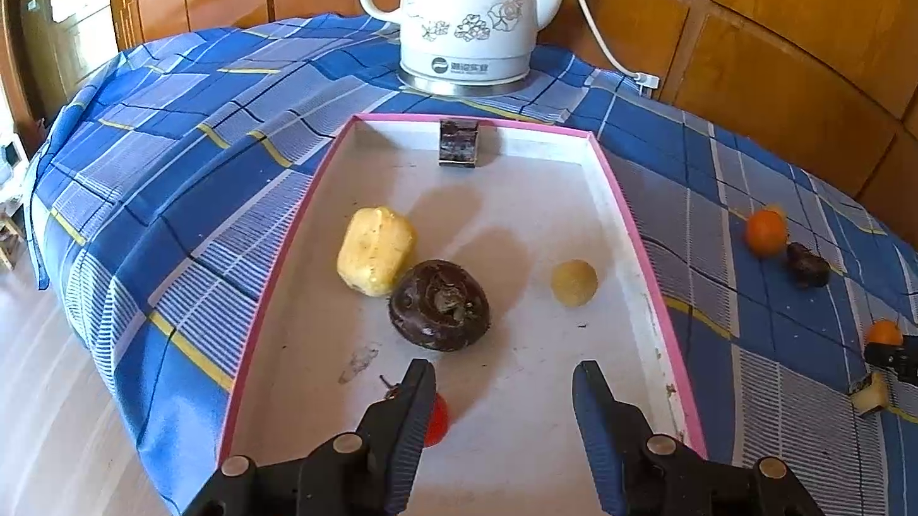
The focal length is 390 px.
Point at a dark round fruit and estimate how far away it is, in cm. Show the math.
Position in the image: (439, 304)
Edges: (404, 273), (474, 344)
Apparent size = √((474 − 404)² + (344 − 273)²) = 100 px
Real size ≈ 4.5 cm
Depth = focal length × real size ÷ apparent size = 390 × 4.5 ÷ 100 = 17.6 cm
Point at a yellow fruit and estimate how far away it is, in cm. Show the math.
Position in the image: (376, 251)
Edges: (362, 293), (389, 208)
Apparent size = √((389 − 362)² + (293 − 208)²) = 89 px
Real size ≈ 4.5 cm
Depth = focal length × real size ÷ apparent size = 390 × 4.5 ÷ 89 = 19.7 cm
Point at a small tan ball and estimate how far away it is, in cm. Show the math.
Position in the image: (573, 282)
Edges: (568, 260), (580, 306)
Apparent size = √((580 − 568)² + (306 − 260)²) = 48 px
Real size ≈ 2.5 cm
Depth = focal length × real size ÷ apparent size = 390 × 2.5 ÷ 48 = 20.3 cm
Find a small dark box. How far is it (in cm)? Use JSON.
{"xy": [458, 143], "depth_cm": 25.4}
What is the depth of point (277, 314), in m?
0.162
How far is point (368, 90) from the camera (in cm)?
36.0
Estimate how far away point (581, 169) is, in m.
0.292
